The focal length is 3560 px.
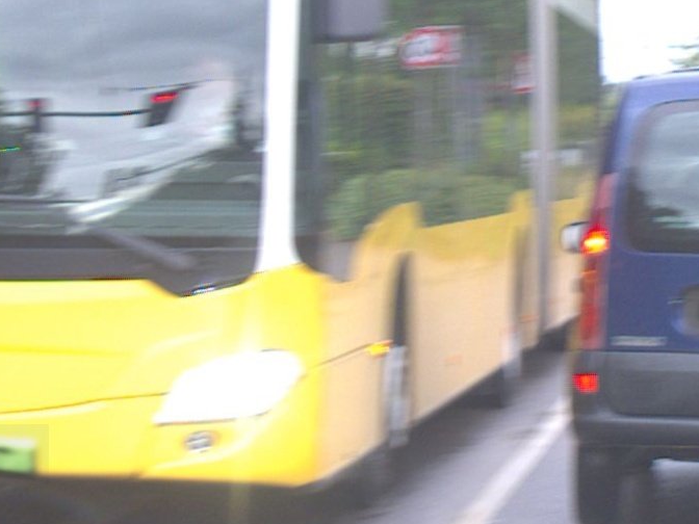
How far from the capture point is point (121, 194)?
40.8 feet

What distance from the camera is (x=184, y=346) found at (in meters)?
12.3

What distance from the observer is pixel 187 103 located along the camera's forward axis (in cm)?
1356

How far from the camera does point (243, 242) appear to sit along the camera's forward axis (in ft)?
40.3

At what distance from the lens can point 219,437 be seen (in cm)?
1234

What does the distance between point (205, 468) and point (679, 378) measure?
189 cm

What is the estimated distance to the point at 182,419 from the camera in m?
12.4

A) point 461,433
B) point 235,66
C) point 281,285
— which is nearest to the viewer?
point 281,285

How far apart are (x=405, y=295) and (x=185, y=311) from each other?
2013mm

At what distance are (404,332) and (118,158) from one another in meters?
1.99

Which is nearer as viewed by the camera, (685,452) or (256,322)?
(256,322)

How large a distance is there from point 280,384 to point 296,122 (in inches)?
55.9

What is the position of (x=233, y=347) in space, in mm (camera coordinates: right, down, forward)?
(-399, 293, 12306)

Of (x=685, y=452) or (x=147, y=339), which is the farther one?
(x=685, y=452)

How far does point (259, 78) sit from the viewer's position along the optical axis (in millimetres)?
13462

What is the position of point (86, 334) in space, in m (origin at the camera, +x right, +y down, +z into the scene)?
(-0.91, 0.25, 12.32)

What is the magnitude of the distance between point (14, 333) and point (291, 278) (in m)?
0.98

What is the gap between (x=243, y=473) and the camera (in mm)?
12349

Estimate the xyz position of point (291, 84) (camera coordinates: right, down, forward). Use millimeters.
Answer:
(-197, -603, 12181)

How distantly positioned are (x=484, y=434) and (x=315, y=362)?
228 inches

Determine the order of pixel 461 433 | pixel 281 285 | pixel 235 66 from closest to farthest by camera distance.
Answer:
pixel 281 285 < pixel 235 66 < pixel 461 433

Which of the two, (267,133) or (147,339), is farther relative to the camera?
(267,133)

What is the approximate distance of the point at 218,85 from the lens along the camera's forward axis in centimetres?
1333
